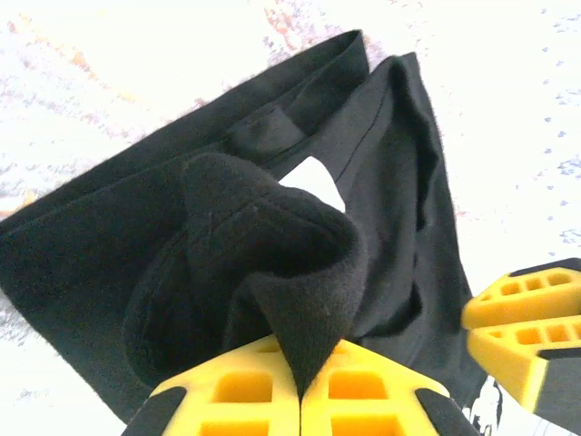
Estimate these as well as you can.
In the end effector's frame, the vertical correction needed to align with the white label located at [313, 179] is 2.6 cm up.
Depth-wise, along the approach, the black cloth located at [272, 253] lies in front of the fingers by 0.7 cm.
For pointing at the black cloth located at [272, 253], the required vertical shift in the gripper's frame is up.
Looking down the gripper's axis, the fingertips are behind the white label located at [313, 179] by 6.1 cm.
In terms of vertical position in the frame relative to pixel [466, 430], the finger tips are further up.
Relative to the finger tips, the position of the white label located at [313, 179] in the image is higher.
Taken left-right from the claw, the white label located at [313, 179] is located 0.5 cm right.
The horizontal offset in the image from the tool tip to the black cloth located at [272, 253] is 0.7 cm left.
